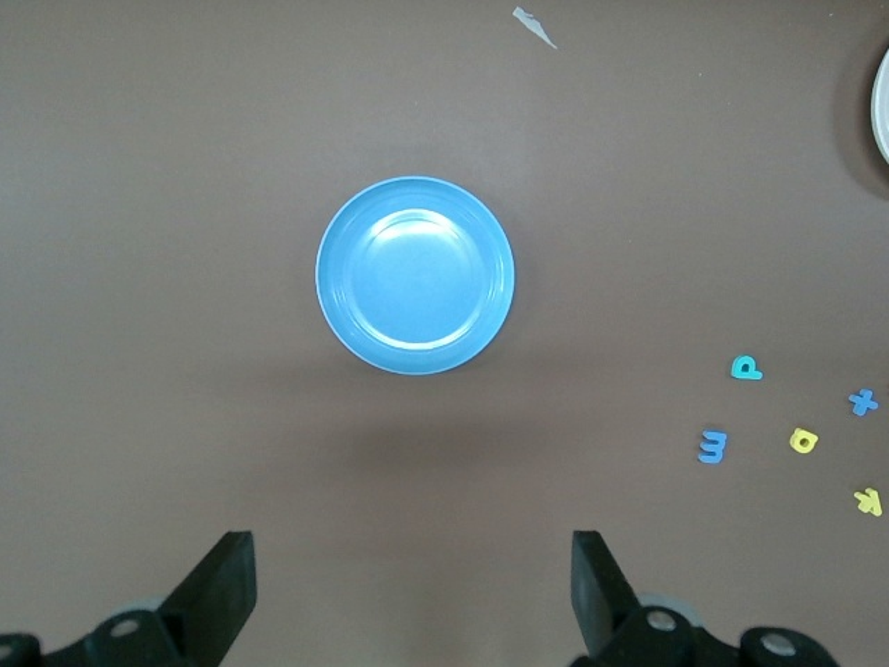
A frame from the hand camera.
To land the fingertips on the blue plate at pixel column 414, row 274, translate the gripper 3 centimetres left, 9 centimetres up and 40 centimetres forward.
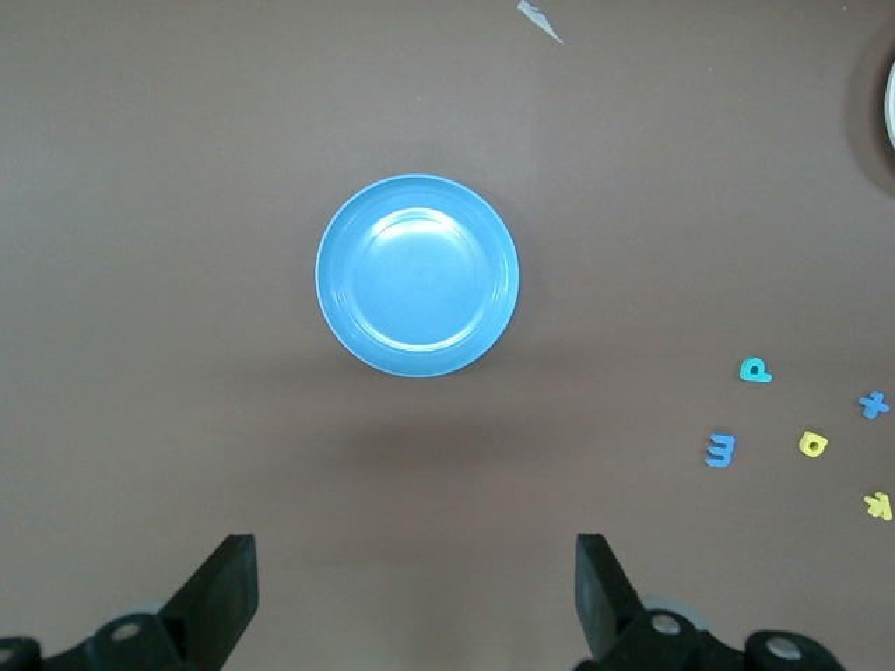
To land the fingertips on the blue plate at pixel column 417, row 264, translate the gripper 2 centimetres left, 11 centimetres up and 39 centimetres forward.
